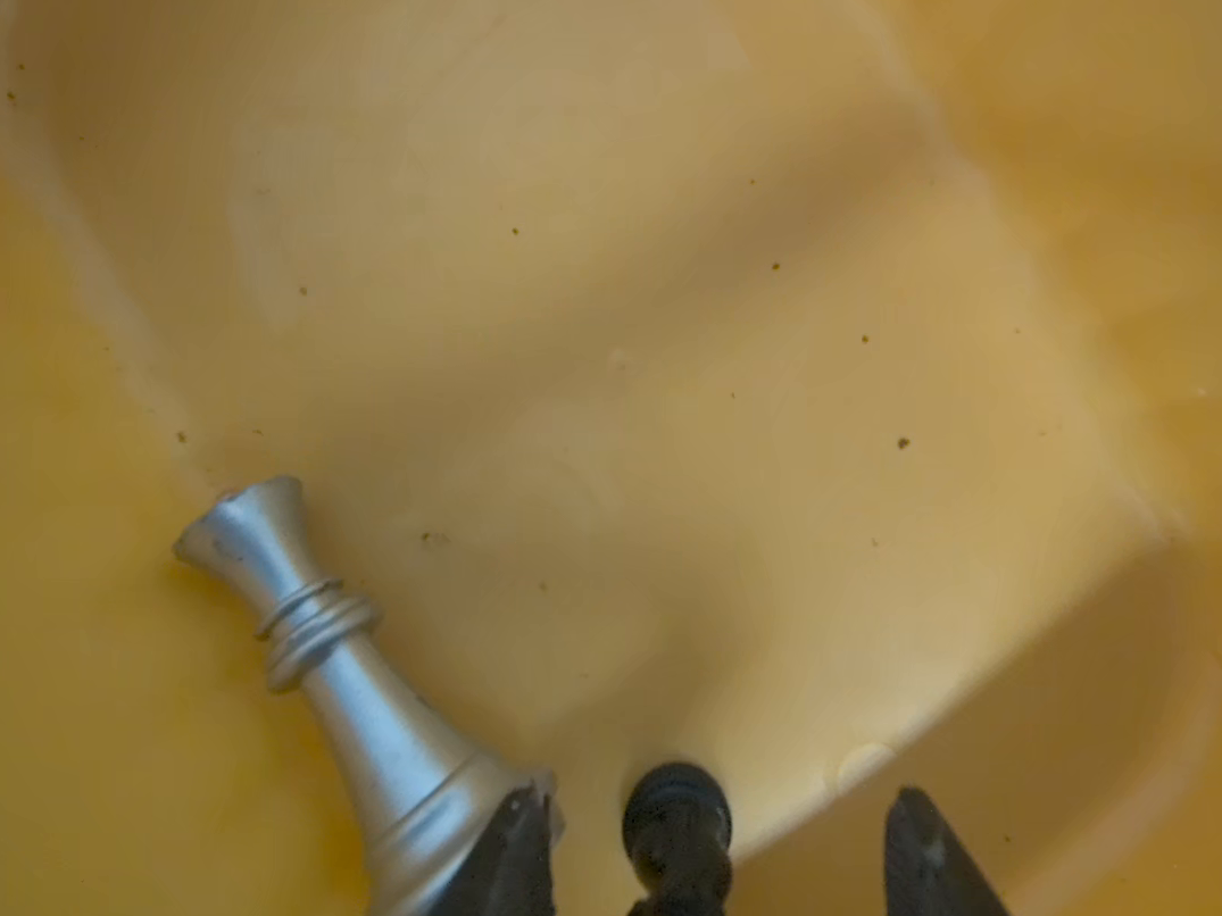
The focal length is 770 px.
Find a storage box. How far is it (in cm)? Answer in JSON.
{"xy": [866, 59], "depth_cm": 12.9}
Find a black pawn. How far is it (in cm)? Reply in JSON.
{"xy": [676, 857], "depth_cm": 11.0}
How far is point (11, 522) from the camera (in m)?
0.09
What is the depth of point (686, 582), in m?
0.12
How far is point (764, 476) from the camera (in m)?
0.13
